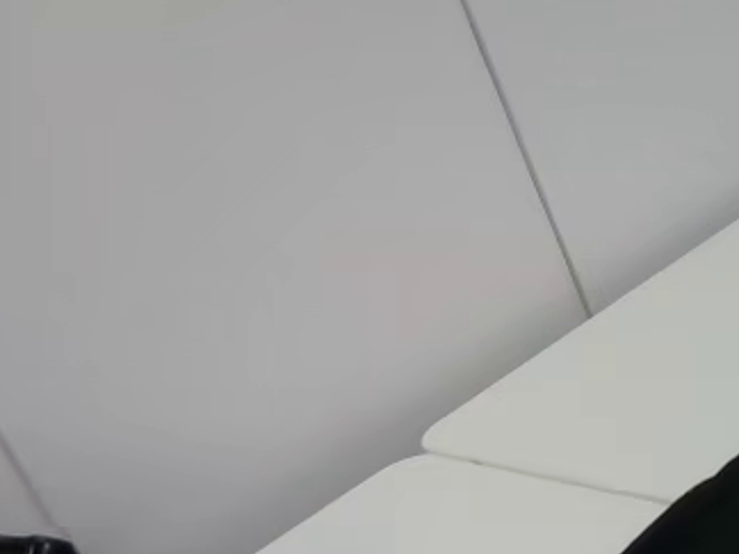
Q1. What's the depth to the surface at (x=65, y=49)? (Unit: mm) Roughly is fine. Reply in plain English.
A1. The distance between the camera and the surface at (x=65, y=49) comes out to 829 mm.

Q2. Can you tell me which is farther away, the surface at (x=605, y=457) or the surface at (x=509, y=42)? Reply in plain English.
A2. Out of the surface at (x=605, y=457) and the surface at (x=509, y=42), the one further from the camera is the surface at (x=509, y=42).

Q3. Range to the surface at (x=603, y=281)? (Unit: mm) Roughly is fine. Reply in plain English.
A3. The image puts the surface at (x=603, y=281) at a depth of 993 mm.

